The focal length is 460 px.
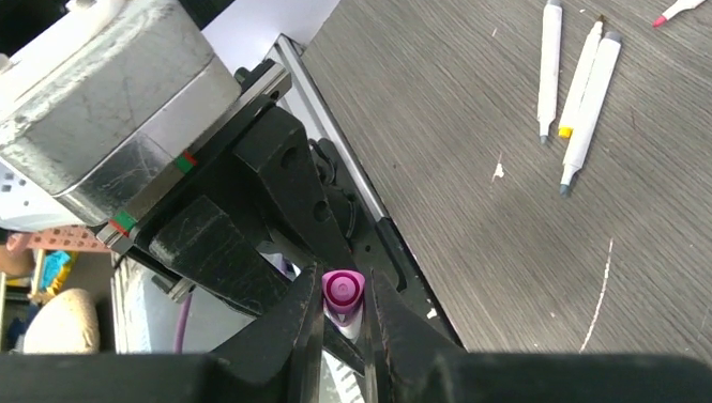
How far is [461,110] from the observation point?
389 mm

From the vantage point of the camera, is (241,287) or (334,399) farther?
(334,399)

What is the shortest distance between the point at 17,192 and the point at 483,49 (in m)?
0.394

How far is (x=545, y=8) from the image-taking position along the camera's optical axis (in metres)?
0.345

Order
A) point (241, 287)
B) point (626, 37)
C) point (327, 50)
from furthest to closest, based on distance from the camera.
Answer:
point (327, 50) → point (626, 37) → point (241, 287)

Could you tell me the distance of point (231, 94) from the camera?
100mm

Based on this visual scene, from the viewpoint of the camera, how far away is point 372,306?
107mm

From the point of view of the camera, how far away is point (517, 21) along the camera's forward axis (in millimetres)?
371

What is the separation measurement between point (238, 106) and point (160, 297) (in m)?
0.640

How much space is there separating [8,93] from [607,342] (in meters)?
0.305

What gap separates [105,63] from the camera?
83 millimetres

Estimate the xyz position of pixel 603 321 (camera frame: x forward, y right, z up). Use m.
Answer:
(0.278, 0.150, -0.073)

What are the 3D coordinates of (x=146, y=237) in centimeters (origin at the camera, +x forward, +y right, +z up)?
(13.2, -6.0, -1.1)

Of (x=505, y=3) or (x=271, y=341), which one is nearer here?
(x=271, y=341)

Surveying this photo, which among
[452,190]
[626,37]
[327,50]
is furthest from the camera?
[327,50]

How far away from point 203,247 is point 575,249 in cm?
24.8

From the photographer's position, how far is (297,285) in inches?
4.80

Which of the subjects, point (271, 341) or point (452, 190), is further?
point (452, 190)

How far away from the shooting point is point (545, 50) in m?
0.339

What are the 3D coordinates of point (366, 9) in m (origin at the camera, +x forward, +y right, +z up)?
(0.510, 0.012, 0.208)

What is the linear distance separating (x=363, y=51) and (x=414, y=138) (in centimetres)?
13.6

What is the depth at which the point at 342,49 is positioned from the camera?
0.525 m

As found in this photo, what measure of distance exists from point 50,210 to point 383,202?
27.5 cm
